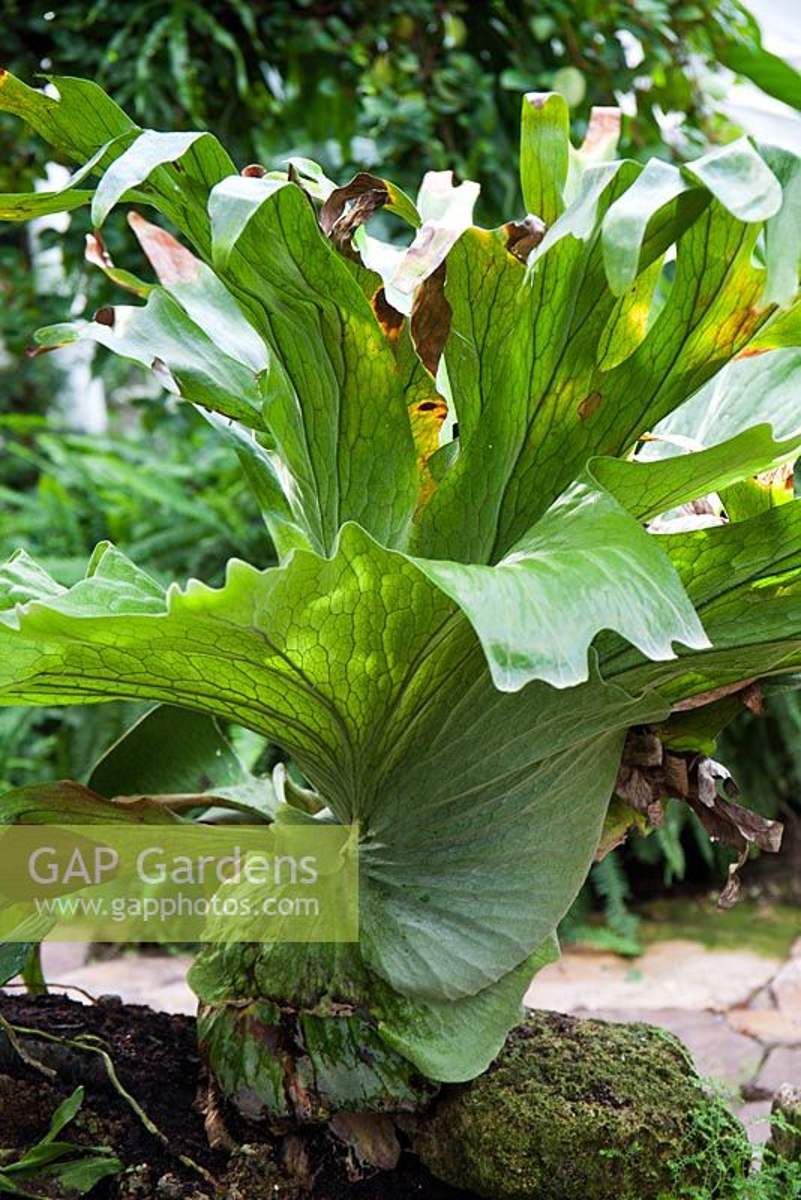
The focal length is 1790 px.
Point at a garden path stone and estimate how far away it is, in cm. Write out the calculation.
Position in the image: (651, 980)
Edge pixels: (531, 986), (777, 968)
Size in pixels = √((777 − 531)² + (986 − 968)²) = 247 px
Real size ≈ 42.0 cm
Distance from the camera = focal length × real size ÷ size in pixels = 1790 × 42.0 ÷ 247 = 304.4 cm
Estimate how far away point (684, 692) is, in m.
1.899
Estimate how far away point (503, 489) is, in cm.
185.4
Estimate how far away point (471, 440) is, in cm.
184.9
